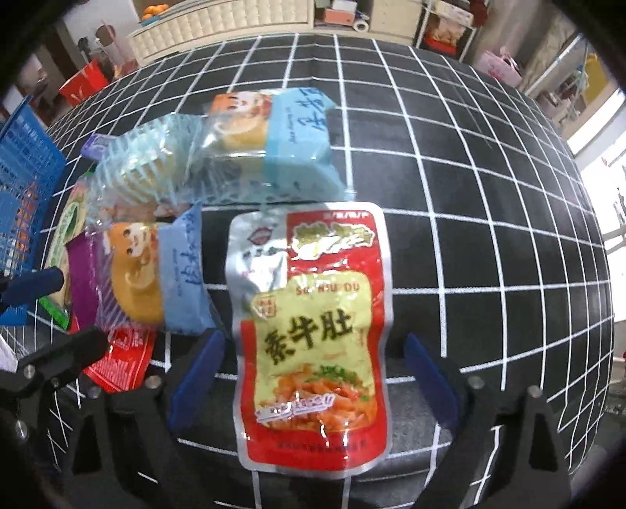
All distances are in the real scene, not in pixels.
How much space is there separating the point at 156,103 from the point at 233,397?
27.1 centimetres

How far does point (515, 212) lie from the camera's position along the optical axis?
0.436 feet

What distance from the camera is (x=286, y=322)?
0.10 m

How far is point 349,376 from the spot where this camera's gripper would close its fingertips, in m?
0.04

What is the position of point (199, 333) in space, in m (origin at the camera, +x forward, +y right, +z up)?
(0.100, -0.054, -0.032)

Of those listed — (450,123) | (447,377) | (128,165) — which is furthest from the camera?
(450,123)

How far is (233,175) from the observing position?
0.346ft

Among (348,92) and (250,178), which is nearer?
(250,178)

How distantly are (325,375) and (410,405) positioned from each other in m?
0.05

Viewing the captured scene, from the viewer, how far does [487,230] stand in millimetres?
128

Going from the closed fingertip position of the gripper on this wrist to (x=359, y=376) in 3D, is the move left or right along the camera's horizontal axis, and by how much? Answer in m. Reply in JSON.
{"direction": "right", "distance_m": 0.018}

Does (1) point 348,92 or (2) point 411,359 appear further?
(1) point 348,92

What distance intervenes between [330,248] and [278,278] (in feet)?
0.09

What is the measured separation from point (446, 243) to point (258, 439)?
144 millimetres

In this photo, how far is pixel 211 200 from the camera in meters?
0.12

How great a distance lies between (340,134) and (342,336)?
0.419 ft

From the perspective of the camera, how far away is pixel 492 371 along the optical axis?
104mm

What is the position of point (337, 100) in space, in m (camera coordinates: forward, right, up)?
(0.156, 0.018, 0.130)

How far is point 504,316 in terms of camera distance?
0.369ft

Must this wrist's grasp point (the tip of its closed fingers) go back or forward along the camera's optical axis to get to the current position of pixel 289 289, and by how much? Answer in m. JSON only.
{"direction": "back", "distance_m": 0.025}

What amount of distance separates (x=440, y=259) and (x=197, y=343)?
0.426ft

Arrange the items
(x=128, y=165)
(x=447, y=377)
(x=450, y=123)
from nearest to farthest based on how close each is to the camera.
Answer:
(x=447, y=377) → (x=128, y=165) → (x=450, y=123)

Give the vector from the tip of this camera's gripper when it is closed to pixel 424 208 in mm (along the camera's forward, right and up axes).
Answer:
(1, 65, 70)

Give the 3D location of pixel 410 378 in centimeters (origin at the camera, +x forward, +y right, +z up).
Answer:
(10.5, 4.9, -5.7)

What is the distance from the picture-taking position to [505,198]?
0.445 ft

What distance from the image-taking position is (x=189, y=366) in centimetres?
7.6
